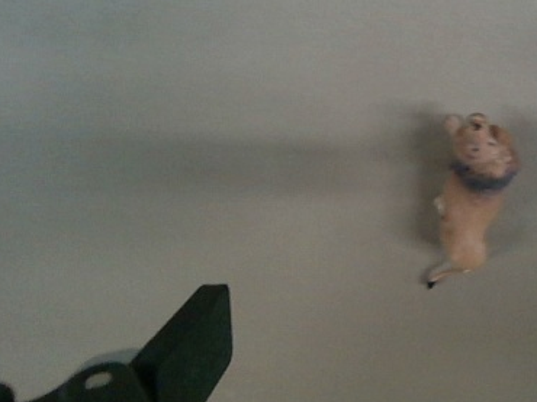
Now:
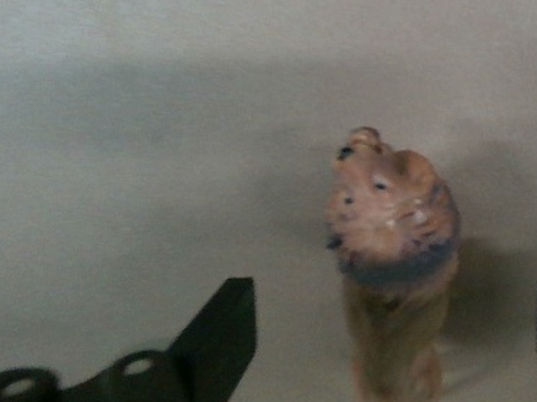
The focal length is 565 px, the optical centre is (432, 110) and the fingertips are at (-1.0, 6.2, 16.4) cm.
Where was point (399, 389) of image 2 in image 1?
[475, 245]
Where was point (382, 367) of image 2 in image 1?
[469, 233]
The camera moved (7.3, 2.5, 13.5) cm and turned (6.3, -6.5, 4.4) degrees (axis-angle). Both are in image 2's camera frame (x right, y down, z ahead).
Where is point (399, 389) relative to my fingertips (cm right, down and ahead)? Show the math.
In image 1: (475, 245)
Lens distortion: small
Corrected for the turn = (475, 245) rotated by (-6.3, 6.5, -4.4) degrees = (556, 309)
Parallax in x = 556 − 399 = 157 px
Pixels from centre = 556 − 432 = 124 px
Depth = (focal length × move right − pixels from centre × move ahead) ÷ parallax = (565 × 7.3 − 124 × 13.5) ÷ 157 = (4124.5 − 1674) ÷ 157 = 2450.5 ÷ 157 = 15.6 cm
Right of the camera = (x − centre x) × depth ÷ focal length = (399 − 432) × 15.6 ÷ 565 = -0.9 cm
Down from the camera = (y − centre y) × depth ÷ focal length = (389 − 110) × 15.6 ÷ 565 = 7.7 cm
From the fingertips = (right, down, depth) − fingertips = (-0.9, 7.7, 15.6) − (-1.0, 6.2, 16.4) = (0.1, 1.5, -0.8) cm
Between the fingers? maybe
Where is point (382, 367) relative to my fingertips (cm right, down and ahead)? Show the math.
In image 1: (469, 233)
Lens distortion: small
Corrected for the turn = (469, 233) rotated by (-6.3, 6.5, -4.4) degrees = (549, 296)
Parallax in x = 549 − 382 = 167 px
Pixels from centre = 549 − 432 = 117 px
Depth = (focal length × move right − pixels from centre × move ahead) ÷ parallax = (565 × 7.3 − 117 × 13.5) ÷ 167 = (4124.5 − 1579.5) ÷ 167 = 2545 ÷ 167 = 15.2 cm
Right of the camera = (x − centre x) × depth ÷ focal length = (382 − 432) × 15.2 ÷ 565 = -1.3 cm
Down from the camera = (y − centre y) × depth ÷ focal length = (367 − 110) × 15.2 ÷ 565 = 6.9 cm
From the fingertips = (right, down, depth) − fingertips = (-1.3, 6.9, 15.2) − (-1.0, 6.2, 16.4) = (-0.3, 0.7, -1.2) cm
Between the fingers? yes
